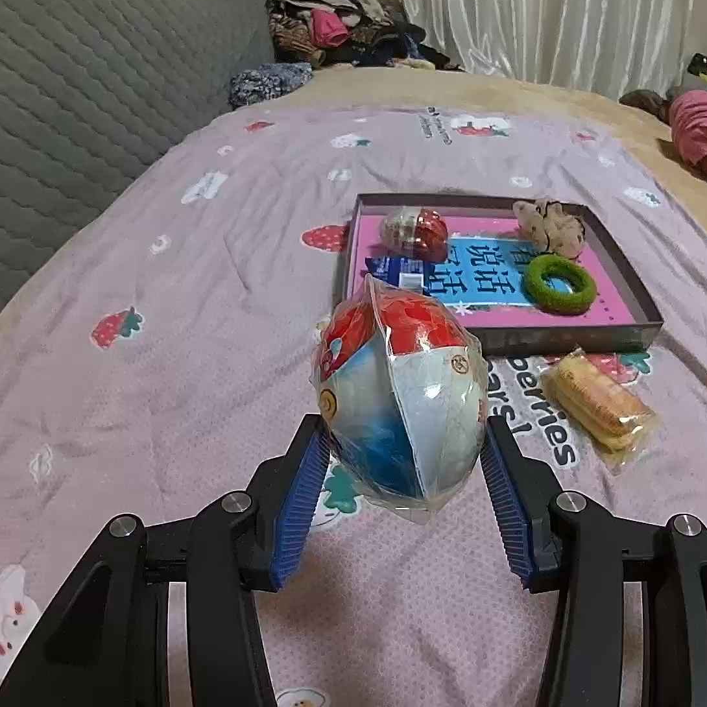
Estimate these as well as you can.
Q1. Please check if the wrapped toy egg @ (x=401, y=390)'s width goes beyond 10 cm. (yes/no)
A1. No.

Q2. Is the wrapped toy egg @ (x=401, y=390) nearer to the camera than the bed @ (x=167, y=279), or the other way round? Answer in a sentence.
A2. Checking the bed @ (x=167, y=279) against the wrapped toy egg @ (x=401, y=390), the one with less depth is the wrapped toy egg.

